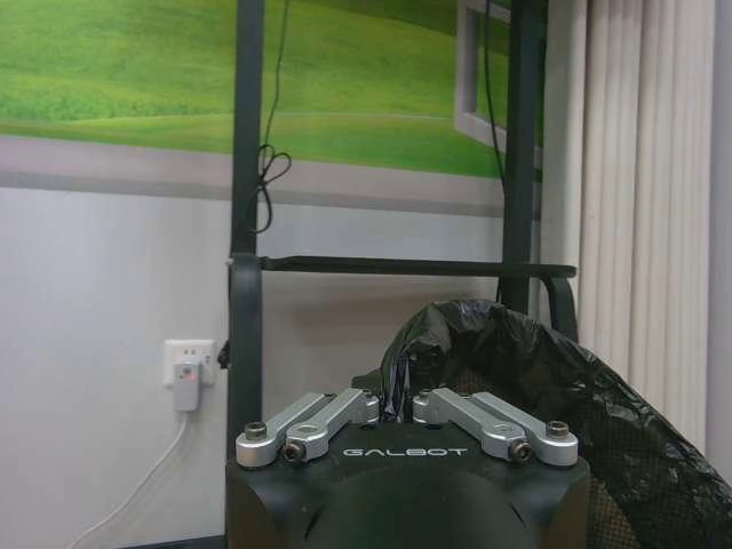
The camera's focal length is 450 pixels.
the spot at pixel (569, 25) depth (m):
0.884
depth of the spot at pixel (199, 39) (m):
0.798
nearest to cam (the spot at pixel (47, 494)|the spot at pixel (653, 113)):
spot at pixel (47, 494)
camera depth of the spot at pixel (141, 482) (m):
0.800
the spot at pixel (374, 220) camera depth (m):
0.903
